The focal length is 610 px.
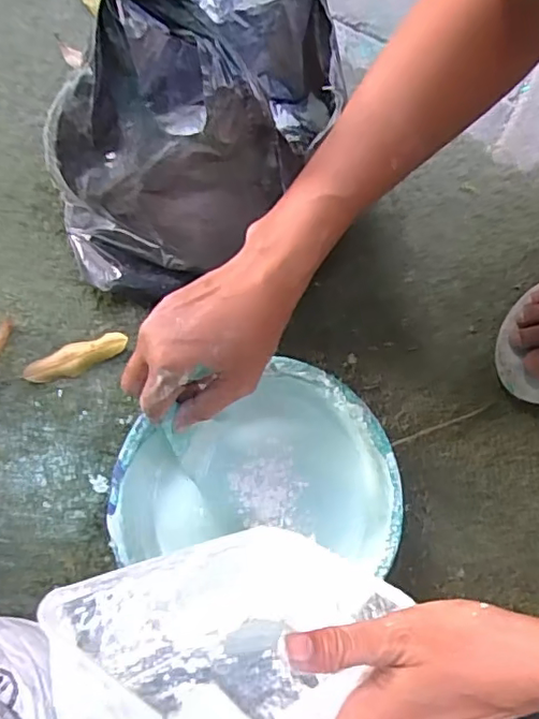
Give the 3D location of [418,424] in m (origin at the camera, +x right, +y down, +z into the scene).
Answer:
(0.122, 0.053, 0.486)

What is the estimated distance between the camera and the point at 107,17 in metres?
0.348

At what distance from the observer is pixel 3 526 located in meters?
0.501

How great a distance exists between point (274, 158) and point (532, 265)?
10.45 inches

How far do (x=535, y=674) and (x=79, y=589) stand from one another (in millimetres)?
201

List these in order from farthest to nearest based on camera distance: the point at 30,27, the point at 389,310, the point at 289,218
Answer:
the point at 30,27, the point at 389,310, the point at 289,218

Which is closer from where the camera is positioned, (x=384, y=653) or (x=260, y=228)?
(x=384, y=653)

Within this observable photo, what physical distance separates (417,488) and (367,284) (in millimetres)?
177

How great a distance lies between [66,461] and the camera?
50.9 centimetres

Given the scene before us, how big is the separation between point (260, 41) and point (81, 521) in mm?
393

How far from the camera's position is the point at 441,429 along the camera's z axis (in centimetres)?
48.4

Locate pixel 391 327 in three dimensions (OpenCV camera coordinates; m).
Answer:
(0.105, -0.026, 0.512)

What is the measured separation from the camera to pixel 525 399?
477 mm

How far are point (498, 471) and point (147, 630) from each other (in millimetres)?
301

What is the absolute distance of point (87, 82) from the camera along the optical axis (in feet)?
1.251

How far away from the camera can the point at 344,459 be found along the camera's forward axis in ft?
1.487

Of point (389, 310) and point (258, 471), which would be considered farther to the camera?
point (389, 310)

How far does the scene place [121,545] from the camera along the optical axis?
0.424 m

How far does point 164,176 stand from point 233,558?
237 millimetres

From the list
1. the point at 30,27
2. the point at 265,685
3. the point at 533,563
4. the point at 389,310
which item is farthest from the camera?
the point at 30,27

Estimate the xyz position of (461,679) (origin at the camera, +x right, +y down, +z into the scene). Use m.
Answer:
(0.082, 0.138, 0.252)

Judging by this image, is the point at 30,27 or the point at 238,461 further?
the point at 30,27

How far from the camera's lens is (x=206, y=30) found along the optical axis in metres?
0.327
